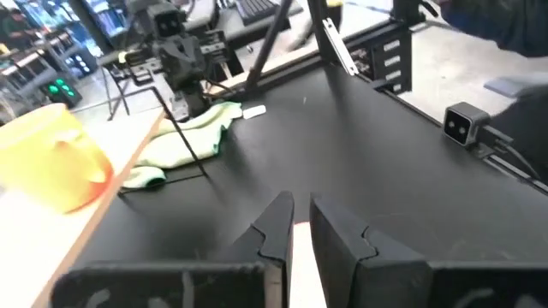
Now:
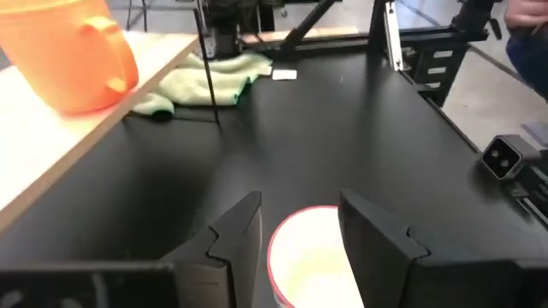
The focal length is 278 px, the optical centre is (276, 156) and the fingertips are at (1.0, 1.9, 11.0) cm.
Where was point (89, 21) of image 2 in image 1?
[60, 137]
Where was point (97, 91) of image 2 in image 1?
[84, 187]
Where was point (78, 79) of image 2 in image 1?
[65, 184]
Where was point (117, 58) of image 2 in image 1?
[89, 158]
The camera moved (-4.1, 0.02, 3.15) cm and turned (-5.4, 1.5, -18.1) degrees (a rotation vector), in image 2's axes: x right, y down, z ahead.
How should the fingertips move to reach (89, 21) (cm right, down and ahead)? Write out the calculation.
In image 1: (60, 137)
Lens distortion: small
With the camera's turn undone = (60, 137) rotated by (5.4, -1.5, 18.1) degrees = (65, 40)
Parallax in x = 65 - 89 = -24 px
Pixels from centre = 65 - 276 = -211 px
Depth = (focal length * move right - pixels from centre * move ahead) / parallax = (278 * (-4.1) - (-211) * 3.15) / (-24) = (-1139.8 - (-664.65)) / (-24) = -475.15 / (-24) = 19.8 cm
Right of the camera ~ -13.5 cm
Down from the camera ~ -9.8 cm
Offset = (right, down, depth) - fingertips = (-13.5, -9.8, 19.8) - (1.0, 1.9, 11.0) = (-14.5, -11.7, 8.8) cm
Would closing now pinch that exact spot? no
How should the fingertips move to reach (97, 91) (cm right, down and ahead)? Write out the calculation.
In image 1: (84, 187)
Lens distortion: small
With the camera's turn undone = (84, 187) rotated by (5.4, -1.5, 18.1) degrees = (76, 98)
Parallax in x = 76 - 97 = -21 px
Pixels from centre = 76 - 276 = -200 px
Depth = (focal length * move right - pixels from centre * move ahead) / parallax = (278 * (-4.1) - (-200) * 3.15) / (-21) = (-1139.8 - (-630)) / (-21) = -509.8 / (-21) = 24.3 cm
Right of the camera ~ -15.8 cm
Down from the camera ~ -5.8 cm
Offset = (right, down, depth) - fingertips = (-15.8, -5.8, 24.3) - (1.0, 1.9, 11.0) = (-16.8, -7.7, 13.3) cm
Would closing now pinch that exact spot? no
